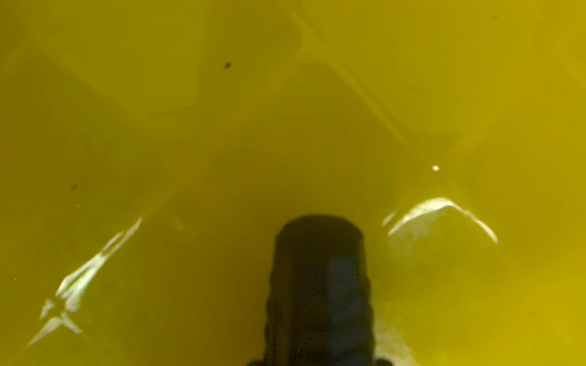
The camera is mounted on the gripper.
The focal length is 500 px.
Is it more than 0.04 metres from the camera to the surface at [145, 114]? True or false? true
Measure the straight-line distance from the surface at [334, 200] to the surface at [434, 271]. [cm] ~3 centimetres
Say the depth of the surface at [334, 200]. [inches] Depth: 4 inches.
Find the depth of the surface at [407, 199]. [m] Somewhere near 0.10 metres.
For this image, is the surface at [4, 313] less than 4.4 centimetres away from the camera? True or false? false
